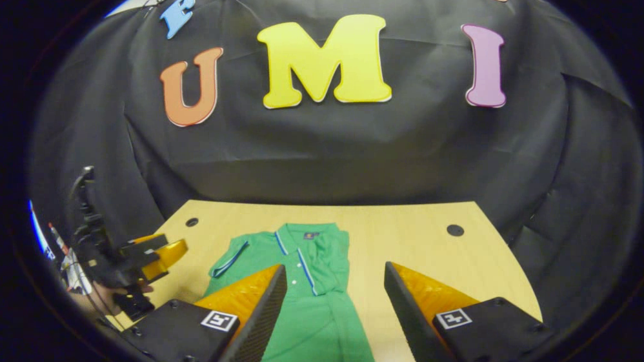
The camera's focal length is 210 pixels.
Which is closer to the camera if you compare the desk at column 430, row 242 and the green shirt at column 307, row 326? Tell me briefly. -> The green shirt is nearer.
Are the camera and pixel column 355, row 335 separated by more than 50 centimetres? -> nope
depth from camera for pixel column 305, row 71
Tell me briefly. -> Depth: 48.7 centimetres.
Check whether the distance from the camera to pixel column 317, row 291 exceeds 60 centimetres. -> nope
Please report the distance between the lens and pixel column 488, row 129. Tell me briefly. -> Approximately 47.5 centimetres.
